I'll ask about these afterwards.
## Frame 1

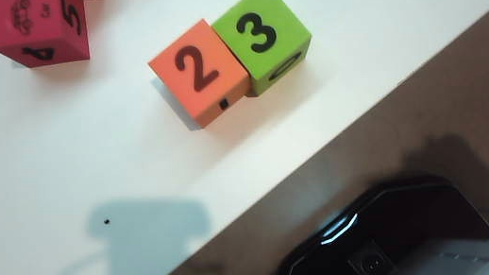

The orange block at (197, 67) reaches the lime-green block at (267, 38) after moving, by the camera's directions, 4.8 centimeters to the right, 2.0 centimeters up and 0.1 centimeters forward.
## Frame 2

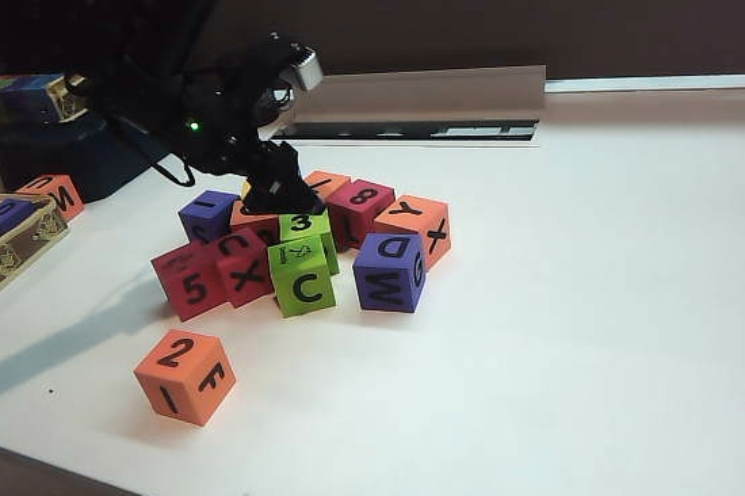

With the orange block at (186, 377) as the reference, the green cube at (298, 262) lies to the right in the picture.
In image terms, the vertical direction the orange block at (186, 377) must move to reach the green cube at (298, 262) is up.
